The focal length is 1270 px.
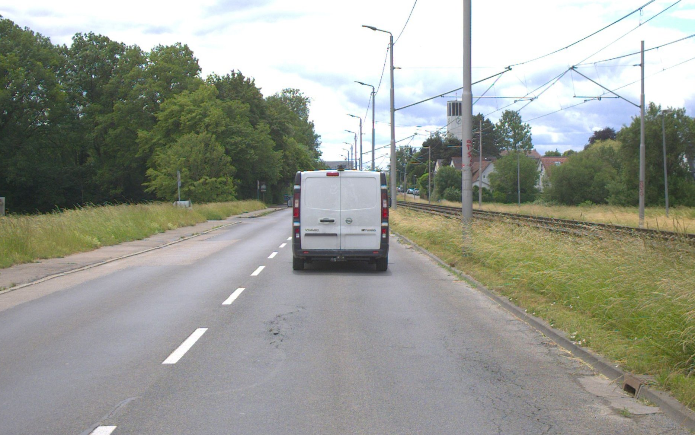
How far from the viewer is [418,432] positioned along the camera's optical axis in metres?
8.20

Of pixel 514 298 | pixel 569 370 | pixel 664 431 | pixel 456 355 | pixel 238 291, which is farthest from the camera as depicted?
pixel 238 291

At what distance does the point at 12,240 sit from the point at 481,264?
412 inches

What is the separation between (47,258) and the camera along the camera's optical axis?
2923cm

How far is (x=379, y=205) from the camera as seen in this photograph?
23346 millimetres

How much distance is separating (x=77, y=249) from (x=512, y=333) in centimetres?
2032

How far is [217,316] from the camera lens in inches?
621

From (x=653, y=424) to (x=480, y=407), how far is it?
1315 mm

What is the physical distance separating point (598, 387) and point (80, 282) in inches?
562

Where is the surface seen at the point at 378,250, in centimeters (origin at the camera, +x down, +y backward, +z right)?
(59, -2333, 57)

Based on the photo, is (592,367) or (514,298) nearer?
(592,367)

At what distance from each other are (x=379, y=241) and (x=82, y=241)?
44.2ft

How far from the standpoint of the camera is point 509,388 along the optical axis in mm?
10297

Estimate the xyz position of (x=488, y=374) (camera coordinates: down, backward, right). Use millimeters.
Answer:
(1353, -11112, 1226)

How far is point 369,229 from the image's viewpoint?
2332cm

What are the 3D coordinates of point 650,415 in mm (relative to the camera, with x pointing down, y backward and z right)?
(1378, -8933, 2122)

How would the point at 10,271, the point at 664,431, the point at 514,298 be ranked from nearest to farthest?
the point at 664,431 → the point at 514,298 → the point at 10,271

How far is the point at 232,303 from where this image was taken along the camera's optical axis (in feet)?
57.8

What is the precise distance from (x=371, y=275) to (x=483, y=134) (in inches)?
184

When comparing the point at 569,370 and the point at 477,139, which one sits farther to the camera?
the point at 477,139

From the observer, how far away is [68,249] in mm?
32376

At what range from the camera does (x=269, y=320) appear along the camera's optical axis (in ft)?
50.0

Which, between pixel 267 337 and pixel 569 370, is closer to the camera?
pixel 569 370
